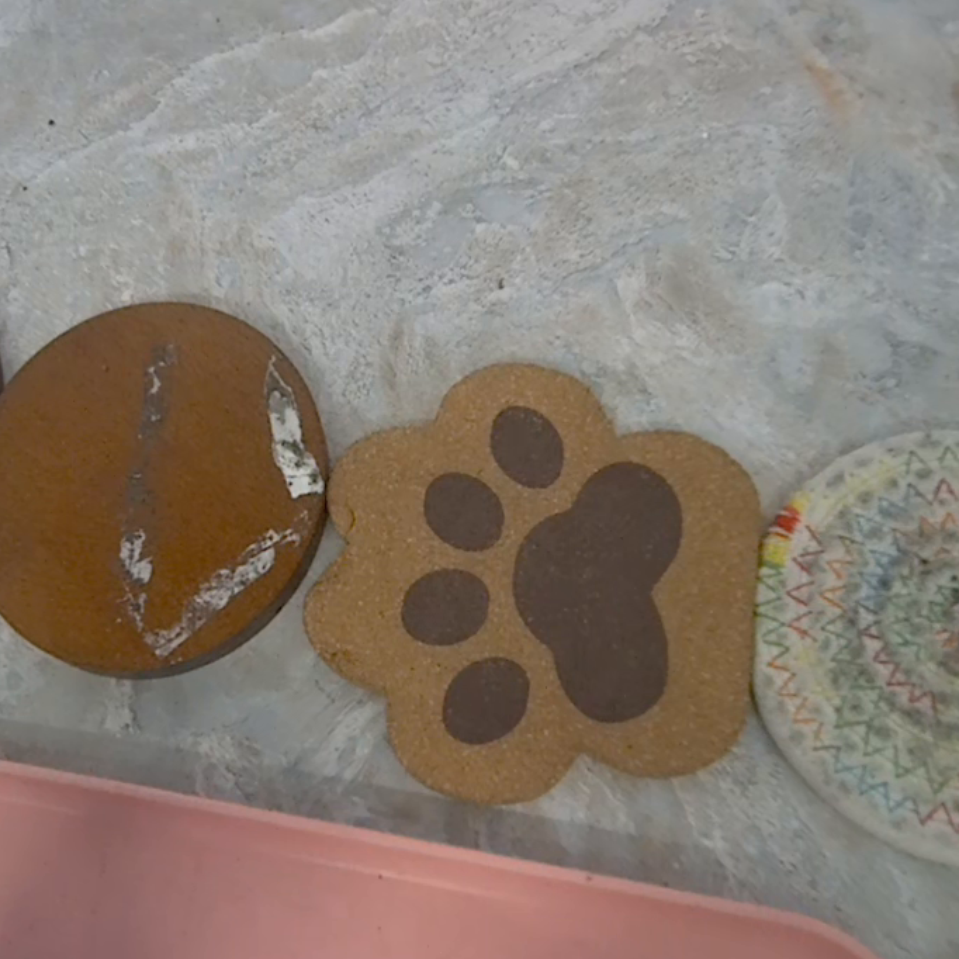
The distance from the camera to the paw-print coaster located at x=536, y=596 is 26.7 cm.
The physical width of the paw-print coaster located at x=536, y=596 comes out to 11.8 cm.
